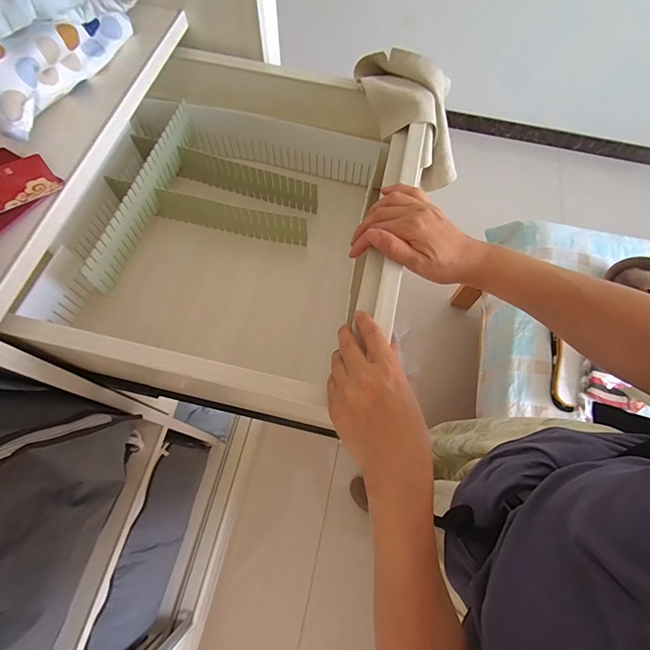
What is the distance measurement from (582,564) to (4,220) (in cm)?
55.1

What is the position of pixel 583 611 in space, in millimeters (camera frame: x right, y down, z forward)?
(161, 178, 226)

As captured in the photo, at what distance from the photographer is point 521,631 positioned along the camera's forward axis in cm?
25.2

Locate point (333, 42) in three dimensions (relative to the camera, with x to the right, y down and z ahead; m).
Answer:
(0.044, -1.402, 1.804)

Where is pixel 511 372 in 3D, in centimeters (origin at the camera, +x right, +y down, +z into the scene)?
(44.8, 11.4, 87.4)

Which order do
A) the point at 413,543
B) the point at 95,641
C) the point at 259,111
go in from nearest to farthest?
the point at 413,543 → the point at 259,111 → the point at 95,641

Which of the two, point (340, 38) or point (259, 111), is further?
point (340, 38)

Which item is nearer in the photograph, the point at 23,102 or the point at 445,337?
the point at 23,102

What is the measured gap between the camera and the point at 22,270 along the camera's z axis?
33.4cm

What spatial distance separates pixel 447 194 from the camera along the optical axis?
201.6cm

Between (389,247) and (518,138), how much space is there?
185.2cm

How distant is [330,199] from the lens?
2.031 feet

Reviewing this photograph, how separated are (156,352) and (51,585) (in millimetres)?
353

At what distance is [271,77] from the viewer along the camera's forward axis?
1.652ft

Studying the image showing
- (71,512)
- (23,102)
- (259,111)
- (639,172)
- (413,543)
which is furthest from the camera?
(639,172)

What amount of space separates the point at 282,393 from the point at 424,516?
0.153 m

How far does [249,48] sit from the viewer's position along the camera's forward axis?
50.1 cm

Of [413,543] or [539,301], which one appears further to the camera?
[539,301]

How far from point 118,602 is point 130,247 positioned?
2.256 ft

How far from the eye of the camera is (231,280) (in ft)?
1.817

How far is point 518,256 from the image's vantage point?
1.151 feet

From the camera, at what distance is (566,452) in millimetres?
405

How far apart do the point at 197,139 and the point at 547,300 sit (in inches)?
23.08
